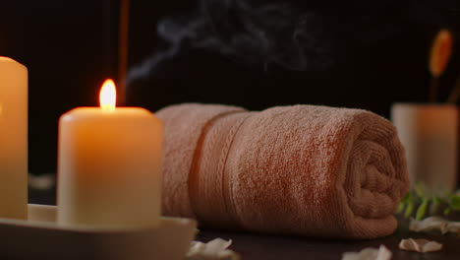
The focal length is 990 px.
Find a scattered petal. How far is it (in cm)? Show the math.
Position in the image: (420, 245)
Edge pixels: (399, 244), (441, 246)
Size in pixels = √((441 - 399)² + (246 - 244)²) = 42 px
Real size ≈ 2.9 cm
Distance from the camera = focal length × real size / size in pixels = 990 × 2.9 / 42 = 68.4 cm
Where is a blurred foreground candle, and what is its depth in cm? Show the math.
Position in the image: (110, 164)
Edge pixels: (108, 80), (110, 226)
Size in pixels = √((110 - 108)² + (226 - 80)²) = 146 px
Real size ≈ 8.2 cm
Distance from the camera = focal length × real size / size in pixels = 990 × 8.2 / 146 = 55.6 cm
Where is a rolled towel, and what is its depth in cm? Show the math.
Position in the image: (284, 168)
Edge pixels: (164, 159), (408, 180)
Size in pixels = √((408 - 164)² + (180 - 159)²) = 245 px
Real size ≈ 17.7 cm
Distance from the camera = focal length × real size / size in pixels = 990 × 17.7 / 245 = 71.5 cm
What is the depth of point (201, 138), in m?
0.767
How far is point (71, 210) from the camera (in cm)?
56.2
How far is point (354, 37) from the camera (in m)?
0.968
